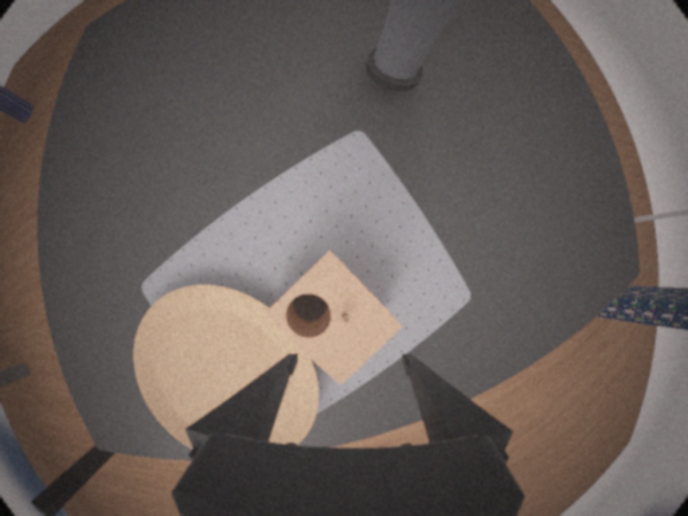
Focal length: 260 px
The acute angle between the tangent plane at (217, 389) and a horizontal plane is 0°.
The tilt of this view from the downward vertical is 7°.
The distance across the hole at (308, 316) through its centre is 4.3 cm.
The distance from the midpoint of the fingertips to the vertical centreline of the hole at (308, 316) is 3.3 cm.
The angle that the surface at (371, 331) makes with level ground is 0°.
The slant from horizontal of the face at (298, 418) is 27°.
